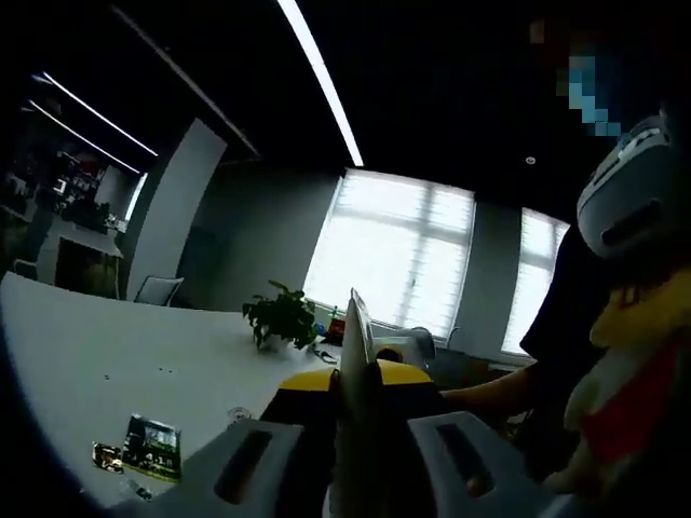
Operator: What's the z-distance of the potted plant at (282, 315) from the camera? I need it in metres. Roughly is fine. Just the number.
Robot: 1.0
Operator: What's the range from the camera to the spot at (174, 243)? I need it in metres. Roughly is fine. Just the number.
Robot: 2.3
Operator: distance from camera to the spot at (260, 233)? I need it in metres. Roughly is fine. Just the number.
Robot: 3.0
Operator: Tell me the distance between the camera and the spot at (232, 133). I need it in metres. Roughly is fine. Just the number.
Robot: 2.7
Operator: Depth order question: does the spot at (243, 321) come after the spot at (468, 329) going away from the camera? (Y/N)
Robot: N
Operator: Is the separation between the spot at (415, 217) and the camera under 1 m? (Y/N)
Robot: N
Operator: If you measured straight from the potted plant at (282, 315) to the spot at (232, 133) with a ruler, what would you get? I need it in metres. Roughly is fine. Just the number.
Robot: 3.1
Operator: Where along the depth axis is the spot at (509, 362), counting from the camera? I need it in metres. Roughly is fine. Just the number.
Robot: 1.9
